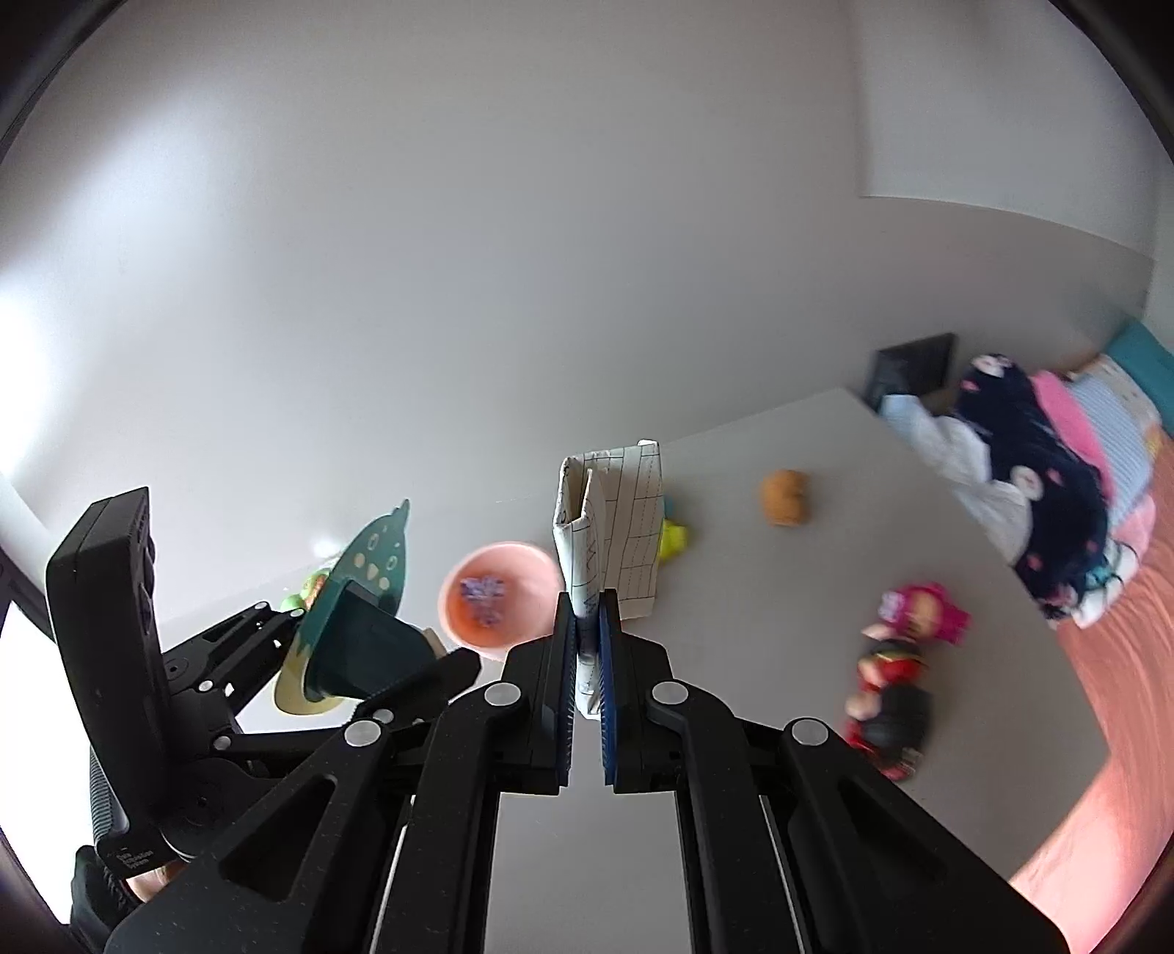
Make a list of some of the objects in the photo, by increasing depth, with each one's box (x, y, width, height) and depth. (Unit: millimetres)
toy figurine: [845, 583, 125, 198], 185 mm
pink bowl: [438, 542, 126, 118], 322 mm
brown toy: [760, 470, 49, 56], 331 mm
yellow toy: [658, 518, 30, 45], 342 mm

